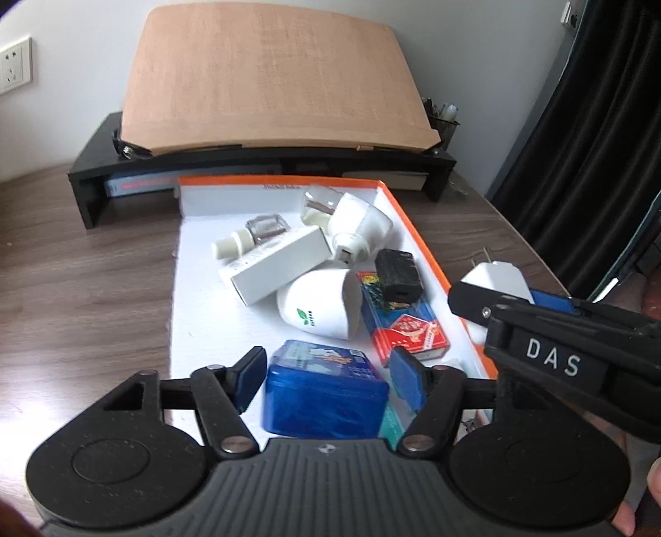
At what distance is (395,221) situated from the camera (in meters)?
0.318

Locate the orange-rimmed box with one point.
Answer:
[417, 231]

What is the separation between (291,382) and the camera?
0.118m

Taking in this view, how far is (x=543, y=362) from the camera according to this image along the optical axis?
0.241ft

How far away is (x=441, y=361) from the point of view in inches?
9.65

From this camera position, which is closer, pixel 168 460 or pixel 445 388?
pixel 168 460

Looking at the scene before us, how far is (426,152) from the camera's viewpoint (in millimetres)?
358

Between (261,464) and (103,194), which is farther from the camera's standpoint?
(103,194)

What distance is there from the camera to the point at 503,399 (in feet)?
0.243

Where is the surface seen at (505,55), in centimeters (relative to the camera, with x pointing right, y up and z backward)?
(40.6, 51.9, -47.3)

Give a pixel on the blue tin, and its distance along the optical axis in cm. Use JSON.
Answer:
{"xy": [326, 392], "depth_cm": 11.7}

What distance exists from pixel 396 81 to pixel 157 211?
367mm

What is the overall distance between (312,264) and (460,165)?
667mm

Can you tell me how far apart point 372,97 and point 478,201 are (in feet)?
0.895

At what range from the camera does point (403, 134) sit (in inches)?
13.38

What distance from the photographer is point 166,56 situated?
0.255m

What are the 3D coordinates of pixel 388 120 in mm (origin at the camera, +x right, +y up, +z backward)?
(78, 207, -352)

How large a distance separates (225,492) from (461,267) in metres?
0.361

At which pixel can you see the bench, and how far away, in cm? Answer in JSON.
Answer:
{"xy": [83, 289], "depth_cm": 22.2}

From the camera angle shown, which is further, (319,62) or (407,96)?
(407,96)
